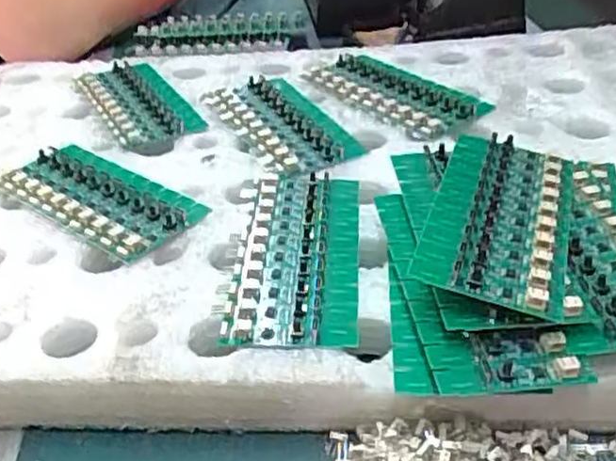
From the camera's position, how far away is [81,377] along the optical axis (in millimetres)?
317

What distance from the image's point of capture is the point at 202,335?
1.089 feet

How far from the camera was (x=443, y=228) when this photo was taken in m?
0.330

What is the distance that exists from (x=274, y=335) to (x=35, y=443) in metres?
0.122

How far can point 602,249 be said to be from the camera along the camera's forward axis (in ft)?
1.129

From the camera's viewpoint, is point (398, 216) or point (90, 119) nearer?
point (398, 216)

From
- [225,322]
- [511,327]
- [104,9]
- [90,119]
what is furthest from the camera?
[104,9]

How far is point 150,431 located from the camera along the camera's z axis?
33.1 cm

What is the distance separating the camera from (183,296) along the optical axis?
35.2cm

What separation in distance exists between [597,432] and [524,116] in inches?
9.57

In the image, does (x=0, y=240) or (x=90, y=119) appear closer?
(x=0, y=240)

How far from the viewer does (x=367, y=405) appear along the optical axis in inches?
12.23

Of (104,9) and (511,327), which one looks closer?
(511,327)

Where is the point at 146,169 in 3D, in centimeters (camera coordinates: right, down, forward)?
(-10.4, -3.9, 46.4)

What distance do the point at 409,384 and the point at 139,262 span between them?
159 millimetres

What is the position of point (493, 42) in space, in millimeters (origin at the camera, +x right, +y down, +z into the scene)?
(150, -152, 591)

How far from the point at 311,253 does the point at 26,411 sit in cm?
15.3

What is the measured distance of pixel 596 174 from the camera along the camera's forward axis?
40.2 cm

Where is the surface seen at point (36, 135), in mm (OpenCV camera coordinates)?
(-194, -68, 513)

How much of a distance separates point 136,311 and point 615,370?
215 mm

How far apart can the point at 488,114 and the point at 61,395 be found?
1.052 ft

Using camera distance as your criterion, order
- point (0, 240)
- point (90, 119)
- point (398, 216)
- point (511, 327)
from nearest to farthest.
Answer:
point (511, 327), point (398, 216), point (0, 240), point (90, 119)

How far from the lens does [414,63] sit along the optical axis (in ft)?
1.849
